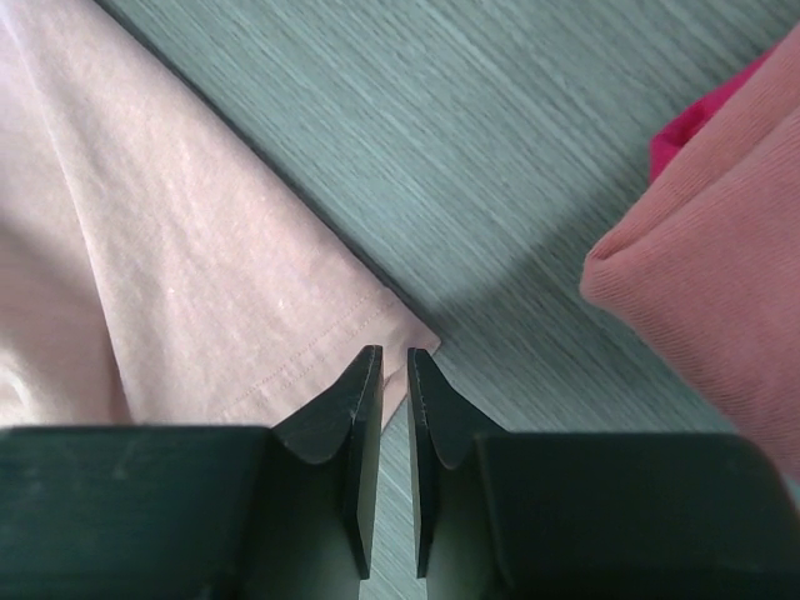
Question: Is the folded coral t-shirt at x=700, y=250 positioned to the left or right of the gripper in this frame?
Answer: right

